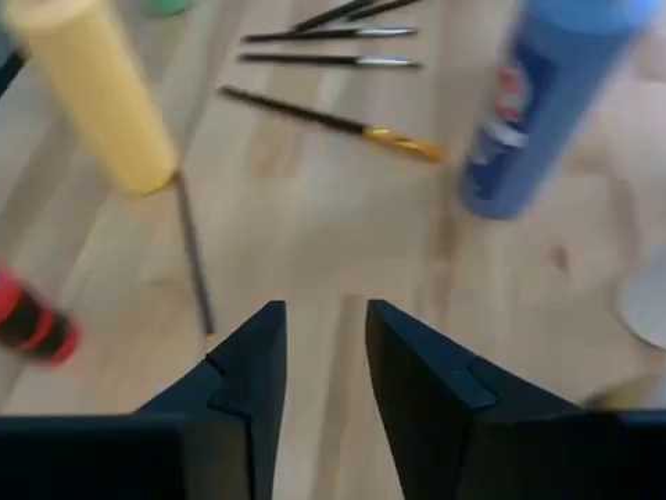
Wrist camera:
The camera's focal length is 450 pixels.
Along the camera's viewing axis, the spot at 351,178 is 0.318 meters out.
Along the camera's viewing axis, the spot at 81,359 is 0.255 meters out.
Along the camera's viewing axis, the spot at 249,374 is 0.068 meters out.
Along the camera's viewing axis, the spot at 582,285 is 0.277 meters out.
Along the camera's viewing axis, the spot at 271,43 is 0.392 meters out.
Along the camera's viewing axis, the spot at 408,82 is 0.364 meters out.
